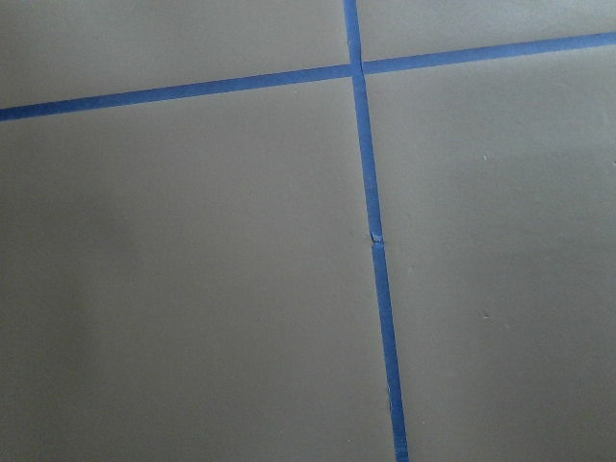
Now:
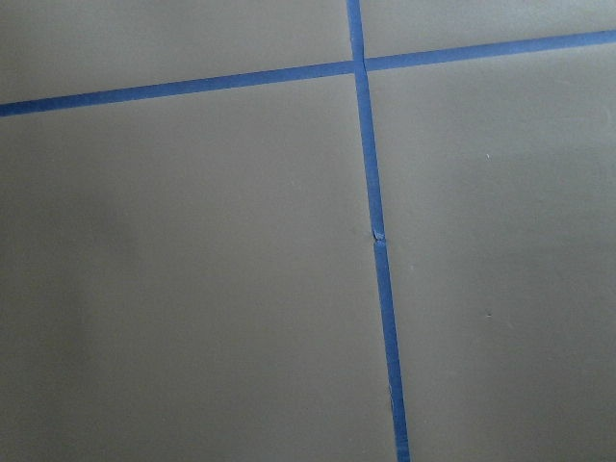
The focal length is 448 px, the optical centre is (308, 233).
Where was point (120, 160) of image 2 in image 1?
[120, 163]
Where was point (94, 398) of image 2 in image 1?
[94, 401]
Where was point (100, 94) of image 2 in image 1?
[100, 98]
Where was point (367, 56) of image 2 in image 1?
[364, 59]
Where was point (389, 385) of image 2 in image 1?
[387, 386]
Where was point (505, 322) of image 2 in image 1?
[503, 324]
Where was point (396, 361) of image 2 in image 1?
[394, 362]
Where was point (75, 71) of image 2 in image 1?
[75, 76]
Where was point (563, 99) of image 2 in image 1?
[559, 101]
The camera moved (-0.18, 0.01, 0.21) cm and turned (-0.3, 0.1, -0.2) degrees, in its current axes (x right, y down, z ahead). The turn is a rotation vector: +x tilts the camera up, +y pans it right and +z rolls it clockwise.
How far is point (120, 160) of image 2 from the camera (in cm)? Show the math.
Match in image 1: (120, 163)
Lens distortion: small
Corrected for the turn = (120, 163) rotated by (0.3, -0.1, 0.2) degrees = (119, 160)
Disparity in x = 119 − 120 = -1 px, too small to triangulate
Estimated depth ≈ 35.4 cm
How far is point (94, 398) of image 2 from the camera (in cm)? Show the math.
Match in image 1: (94, 401)
Lens distortion: small
Corrected for the turn = (94, 401) rotated by (0.3, -0.1, 0.2) degrees = (93, 398)
Disparity in x = 93 − 94 = -1 px, too small to triangulate
Estimated depth ≈ 35.6 cm
